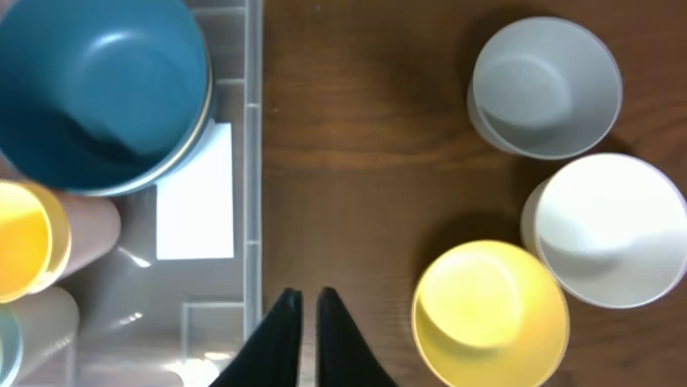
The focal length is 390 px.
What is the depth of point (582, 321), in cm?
33.4
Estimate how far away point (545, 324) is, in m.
0.306
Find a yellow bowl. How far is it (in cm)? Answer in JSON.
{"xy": [488, 309], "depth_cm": 33.6}
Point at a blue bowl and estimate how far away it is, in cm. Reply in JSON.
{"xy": [97, 71], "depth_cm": 33.6}
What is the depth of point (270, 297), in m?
0.346
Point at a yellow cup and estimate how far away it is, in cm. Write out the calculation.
Position in the image: (5, 237)
Edge pixels: (6, 180), (6, 302)
Span in pixels = 302 - 180 = 122 px
Actual span: about 7.8 cm
Depth = focal length * actual span / span in pixels = 390 * 7.8 / 122 = 24.9 cm
